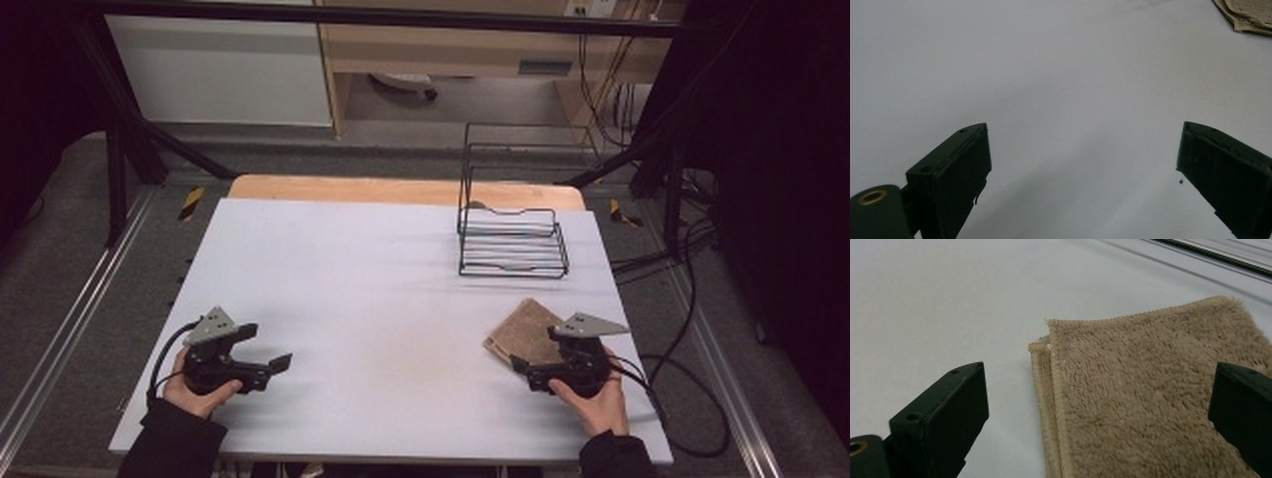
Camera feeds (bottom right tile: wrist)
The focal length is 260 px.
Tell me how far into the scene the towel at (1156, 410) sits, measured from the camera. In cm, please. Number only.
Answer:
12
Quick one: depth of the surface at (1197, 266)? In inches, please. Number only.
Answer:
8
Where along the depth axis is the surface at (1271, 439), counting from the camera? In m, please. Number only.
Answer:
0.06
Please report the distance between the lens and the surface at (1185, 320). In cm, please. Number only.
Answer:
15
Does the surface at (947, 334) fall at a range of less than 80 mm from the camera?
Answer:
No
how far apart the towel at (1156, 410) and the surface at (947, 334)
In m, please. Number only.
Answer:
0.15
